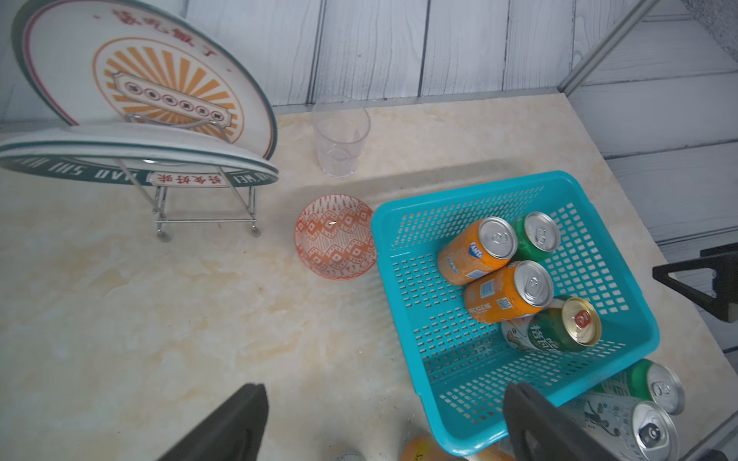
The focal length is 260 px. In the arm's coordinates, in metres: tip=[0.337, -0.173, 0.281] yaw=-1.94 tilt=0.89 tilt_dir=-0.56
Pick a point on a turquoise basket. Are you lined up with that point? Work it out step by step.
Turquoise basket: pixel (459, 191)
Spot straight below the gripper: (330, 369)
Offset right in the image ≈ 0.151 m
Offset up in the image ≈ 0.208 m
Image right, in the arm's axes = (cos(yaw), sin(yaw)) = (cos(-1.94), sin(-1.94)) = (-0.361, -0.933)
Image up, in the arm's axes = (-sin(yaw), cos(yaw)) = (0.933, -0.361)
Move = offset right × image right + offset up × image up = 0.151 × (-0.361, -0.933) + 0.208 × (0.933, -0.361) = (0.140, -0.216) m
Target = tip + move = (0.337, -0.173) + (0.140, -0.216) = (0.477, -0.389) m
Distance to move = √(0.140² + (-0.216)²) = 0.257 m
Lined up (within 0.02 m)? 0.257 ≥ 0.02, so no
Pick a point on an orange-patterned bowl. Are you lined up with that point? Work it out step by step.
Orange-patterned bowl: pixel (335, 237)
Spot straight below the gripper: (330, 369)
Offset right in the image ≈ -0.005 m
Offset up in the image ≈ 0.168 m
Image right, in the arm's axes = (cos(yaw), sin(yaw)) = (cos(-1.94), sin(-1.94)) = (-0.361, -0.933)
Image up, in the arm's axes = (-sin(yaw), cos(yaw)) = (0.933, -0.361)
Move = offset right × image right + offset up × image up = -0.005 × (-0.361, -0.933) + 0.168 × (0.933, -0.361) = (0.159, -0.056) m
Target = tip + move = (0.337, -0.173) + (0.159, -0.056) = (0.496, -0.229) m
Distance to move = √(0.159² + (-0.056)²) = 0.169 m
Lined up (within 0.02 m)? 0.169 ≥ 0.02, so no
